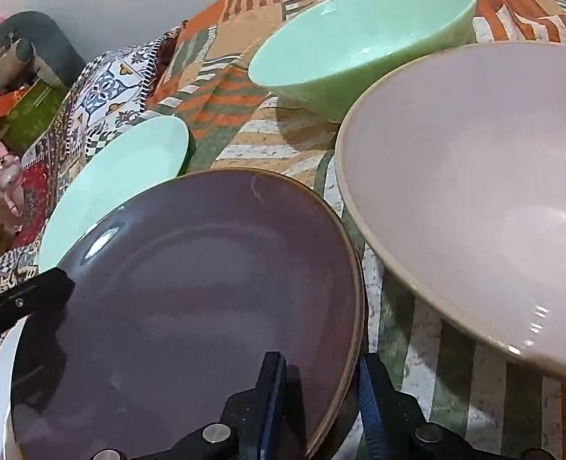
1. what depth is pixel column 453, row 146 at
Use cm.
13.0 cm.
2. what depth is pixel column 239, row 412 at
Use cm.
8.1 cm.
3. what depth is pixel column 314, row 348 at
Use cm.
11.8 cm.
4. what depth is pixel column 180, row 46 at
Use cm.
58.8 cm.
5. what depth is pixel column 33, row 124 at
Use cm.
112.8 cm.
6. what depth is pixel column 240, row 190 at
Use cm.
18.2 cm.
